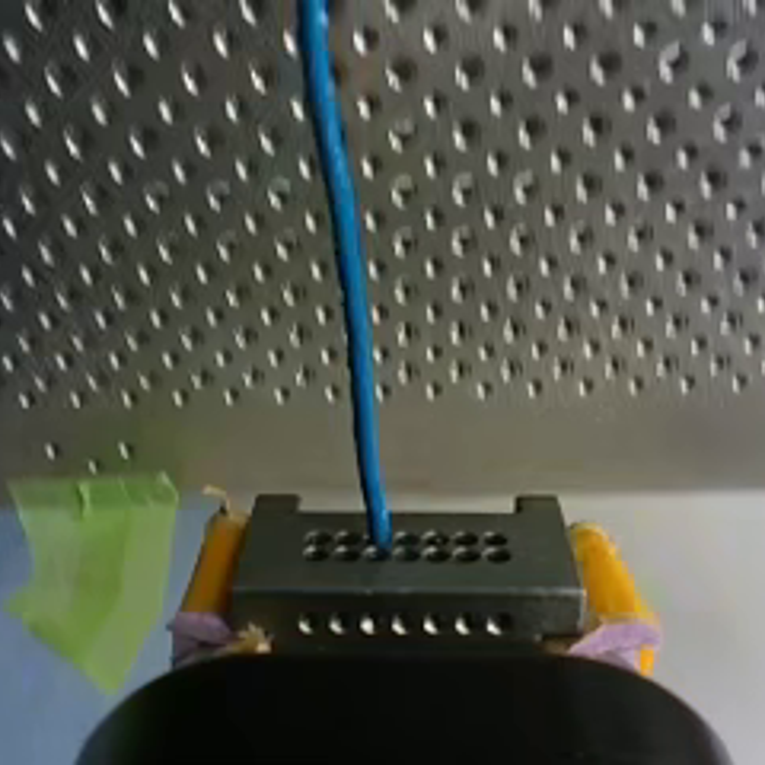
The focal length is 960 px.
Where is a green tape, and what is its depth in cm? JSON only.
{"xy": [97, 521], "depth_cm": 43.2}
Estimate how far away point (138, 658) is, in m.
0.42
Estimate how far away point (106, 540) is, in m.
0.43
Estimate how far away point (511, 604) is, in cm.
11.2
